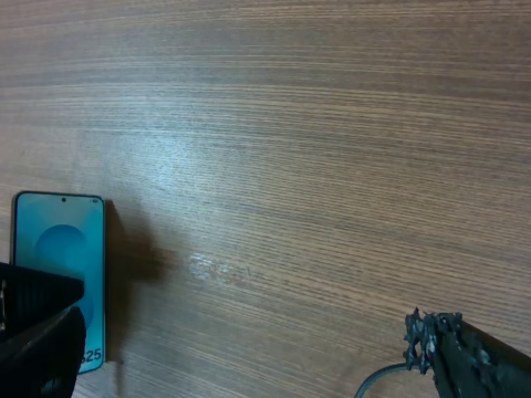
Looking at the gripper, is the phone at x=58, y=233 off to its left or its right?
Left.
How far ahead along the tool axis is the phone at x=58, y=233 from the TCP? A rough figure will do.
About 17 cm.
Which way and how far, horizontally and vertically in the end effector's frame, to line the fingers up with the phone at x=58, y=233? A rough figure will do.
Left 16 cm, then down 7 cm.
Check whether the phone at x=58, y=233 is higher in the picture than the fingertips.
Yes.
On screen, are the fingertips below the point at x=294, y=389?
No.
